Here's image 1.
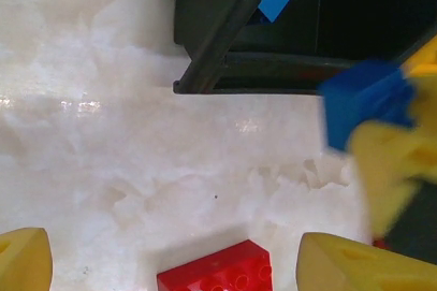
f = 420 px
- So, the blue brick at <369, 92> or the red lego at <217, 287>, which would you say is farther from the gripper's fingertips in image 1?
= red lego
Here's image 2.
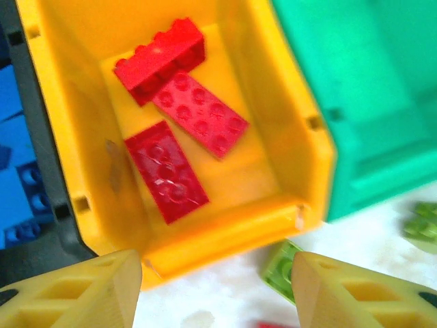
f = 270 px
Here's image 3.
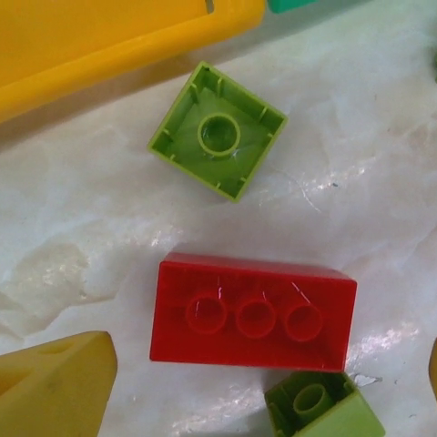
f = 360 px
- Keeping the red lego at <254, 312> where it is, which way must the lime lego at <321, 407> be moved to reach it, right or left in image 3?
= left
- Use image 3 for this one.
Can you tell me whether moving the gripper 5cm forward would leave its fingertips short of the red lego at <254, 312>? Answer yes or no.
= No
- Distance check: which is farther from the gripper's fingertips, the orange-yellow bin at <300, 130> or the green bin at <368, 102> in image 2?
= green bin
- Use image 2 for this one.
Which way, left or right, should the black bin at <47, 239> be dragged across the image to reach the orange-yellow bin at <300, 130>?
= right
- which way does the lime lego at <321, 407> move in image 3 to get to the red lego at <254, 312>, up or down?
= up
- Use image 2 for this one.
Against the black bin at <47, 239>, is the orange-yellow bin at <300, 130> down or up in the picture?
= up
